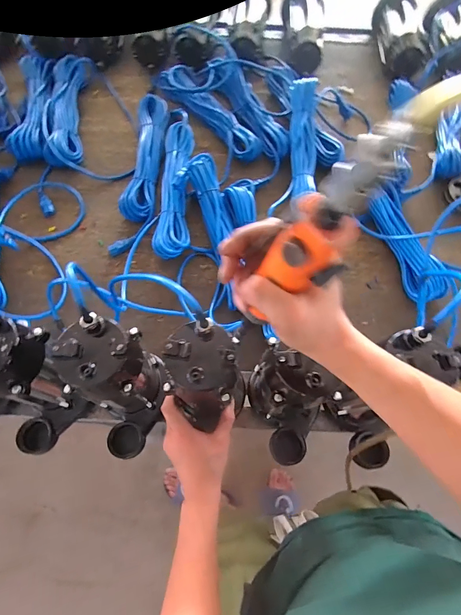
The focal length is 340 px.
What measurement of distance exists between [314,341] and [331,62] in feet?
3.53

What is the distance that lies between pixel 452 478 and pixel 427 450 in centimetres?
3.1

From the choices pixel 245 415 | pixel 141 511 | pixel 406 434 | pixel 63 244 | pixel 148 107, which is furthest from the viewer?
pixel 141 511

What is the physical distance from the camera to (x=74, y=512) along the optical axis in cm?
126.3

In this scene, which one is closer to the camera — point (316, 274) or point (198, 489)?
point (316, 274)

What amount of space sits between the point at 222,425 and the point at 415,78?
3.580ft

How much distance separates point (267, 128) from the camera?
0.83m

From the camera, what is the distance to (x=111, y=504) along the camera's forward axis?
1.21 meters

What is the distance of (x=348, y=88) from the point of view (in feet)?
3.13

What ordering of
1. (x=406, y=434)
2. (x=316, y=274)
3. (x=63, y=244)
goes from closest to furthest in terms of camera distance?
(x=316, y=274) → (x=406, y=434) → (x=63, y=244)

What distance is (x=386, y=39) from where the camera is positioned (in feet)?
3.18

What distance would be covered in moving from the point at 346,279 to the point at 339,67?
0.71 metres

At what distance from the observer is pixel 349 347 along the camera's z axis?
267 millimetres

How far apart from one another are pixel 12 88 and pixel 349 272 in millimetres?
1021

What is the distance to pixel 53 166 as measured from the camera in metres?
0.79

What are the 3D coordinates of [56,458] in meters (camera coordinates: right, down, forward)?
(-0.665, 0.577, 1.283)

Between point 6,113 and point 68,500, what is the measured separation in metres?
1.28

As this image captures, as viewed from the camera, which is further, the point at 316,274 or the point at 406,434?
the point at 406,434

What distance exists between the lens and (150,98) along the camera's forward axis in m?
0.84

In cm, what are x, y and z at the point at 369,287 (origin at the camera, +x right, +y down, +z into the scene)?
(28.5, -4.1, 68.9)

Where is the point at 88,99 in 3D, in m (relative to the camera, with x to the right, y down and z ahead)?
(-0.395, -0.579, 0.934)

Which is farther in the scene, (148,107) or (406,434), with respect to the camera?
(148,107)

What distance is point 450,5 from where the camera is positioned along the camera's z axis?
93.3cm
